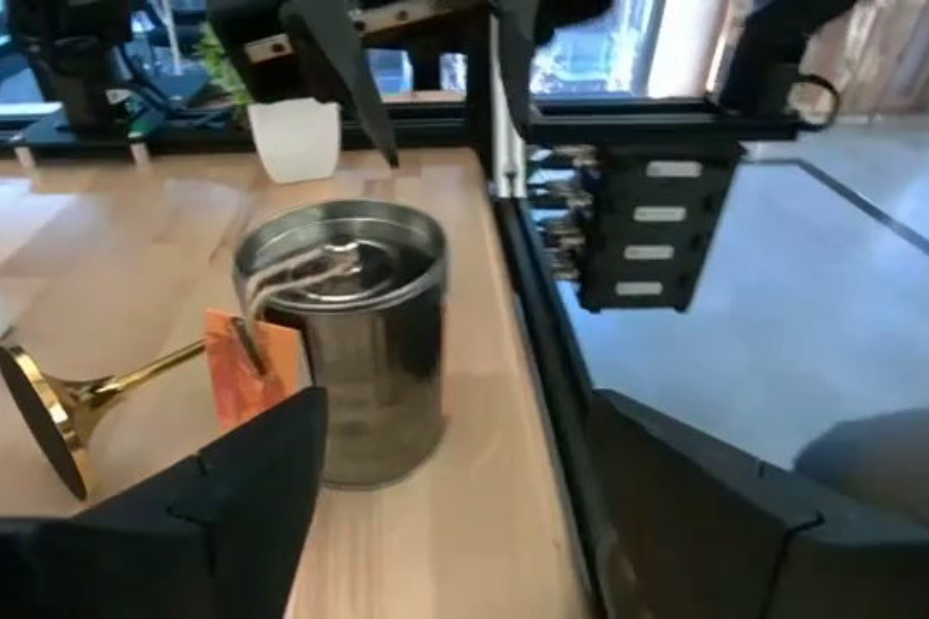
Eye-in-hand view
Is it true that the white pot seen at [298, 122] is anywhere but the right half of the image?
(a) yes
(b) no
a

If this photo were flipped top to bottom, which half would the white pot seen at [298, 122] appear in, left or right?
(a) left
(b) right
a

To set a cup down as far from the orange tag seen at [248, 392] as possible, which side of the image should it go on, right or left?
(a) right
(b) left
a

